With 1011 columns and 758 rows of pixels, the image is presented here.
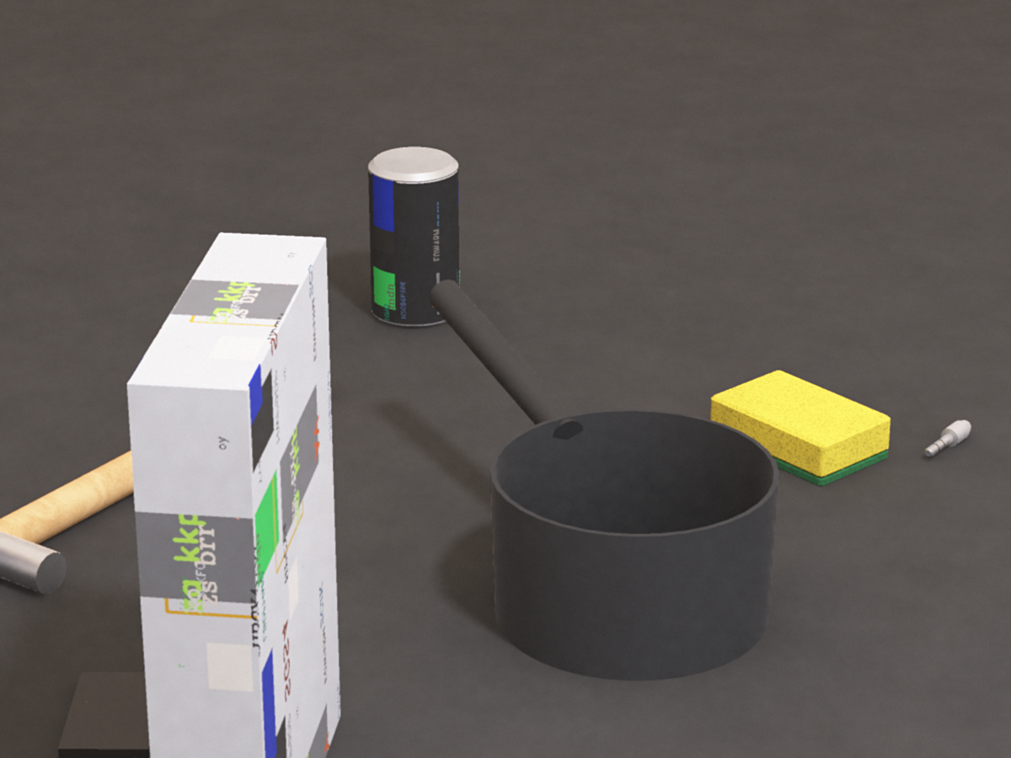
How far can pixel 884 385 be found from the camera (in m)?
2.01

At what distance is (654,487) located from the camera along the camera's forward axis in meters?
1.76

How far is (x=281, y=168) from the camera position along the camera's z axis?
95.03 inches

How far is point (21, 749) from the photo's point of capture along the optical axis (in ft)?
5.14

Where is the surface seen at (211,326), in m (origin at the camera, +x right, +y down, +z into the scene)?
(-0.142, -0.025, 1.370)

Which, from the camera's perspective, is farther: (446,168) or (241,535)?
(446,168)

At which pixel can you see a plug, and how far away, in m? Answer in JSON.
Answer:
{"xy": [949, 437], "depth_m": 1.907}

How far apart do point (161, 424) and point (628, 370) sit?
754 mm

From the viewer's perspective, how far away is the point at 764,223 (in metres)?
2.29

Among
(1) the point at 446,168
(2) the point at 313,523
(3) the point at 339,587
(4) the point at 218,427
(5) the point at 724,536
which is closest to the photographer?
(4) the point at 218,427

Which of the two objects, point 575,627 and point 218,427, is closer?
point 218,427

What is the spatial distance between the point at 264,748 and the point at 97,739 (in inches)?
8.07

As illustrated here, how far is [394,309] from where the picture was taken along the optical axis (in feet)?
6.86

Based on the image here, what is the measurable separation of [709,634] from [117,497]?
1.388ft

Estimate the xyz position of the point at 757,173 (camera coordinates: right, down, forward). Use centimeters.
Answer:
(21.4, -17.5, 240.2)

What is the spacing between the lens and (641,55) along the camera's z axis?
2.70m

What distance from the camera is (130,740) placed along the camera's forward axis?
156.1 centimetres

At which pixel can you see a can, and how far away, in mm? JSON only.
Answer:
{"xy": [412, 233], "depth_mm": 2064}

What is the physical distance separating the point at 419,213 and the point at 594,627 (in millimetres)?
522
